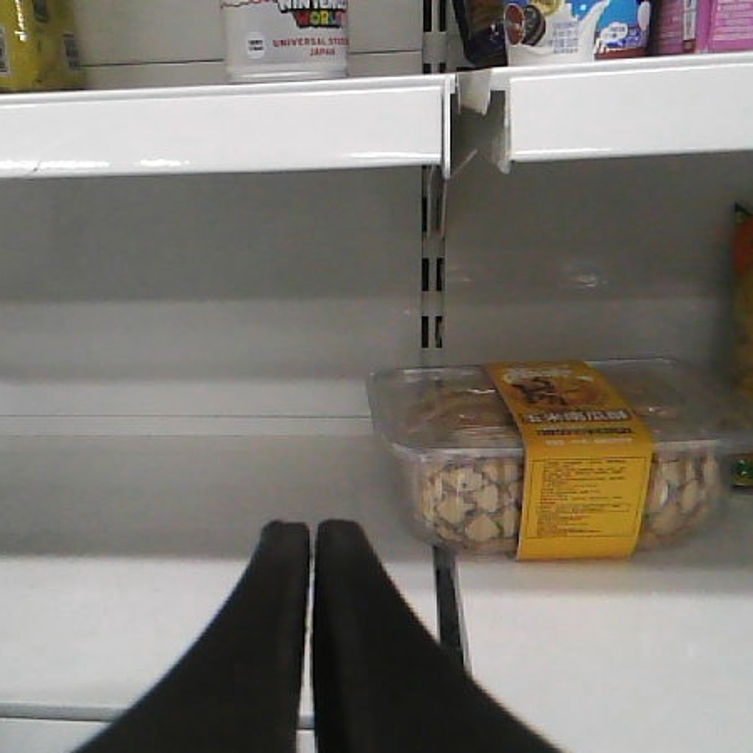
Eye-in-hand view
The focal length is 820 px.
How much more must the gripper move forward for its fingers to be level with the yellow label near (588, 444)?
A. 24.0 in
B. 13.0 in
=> B
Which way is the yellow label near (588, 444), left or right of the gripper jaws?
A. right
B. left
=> A
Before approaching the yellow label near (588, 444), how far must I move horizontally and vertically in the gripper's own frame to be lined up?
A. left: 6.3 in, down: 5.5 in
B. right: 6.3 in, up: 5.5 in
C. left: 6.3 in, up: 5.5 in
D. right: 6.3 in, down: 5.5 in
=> D
